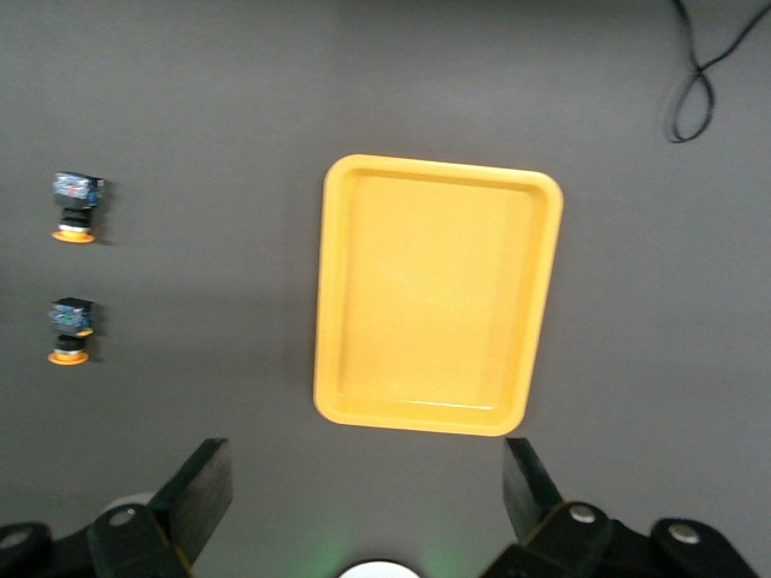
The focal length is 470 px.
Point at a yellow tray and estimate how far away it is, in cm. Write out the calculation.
Pixel: (437, 249)
Endpoints: (422, 430), (446, 164)
Span in the image = √((446 - 422)² + (430 - 164)²) = 267 px
Actual span ≈ 33.4 cm
Depth = focal length · actual span / span in the image = 470 · 33.4 / 267 = 58.8 cm
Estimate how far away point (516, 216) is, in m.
0.549
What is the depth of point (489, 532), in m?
0.674
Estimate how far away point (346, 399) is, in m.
0.614
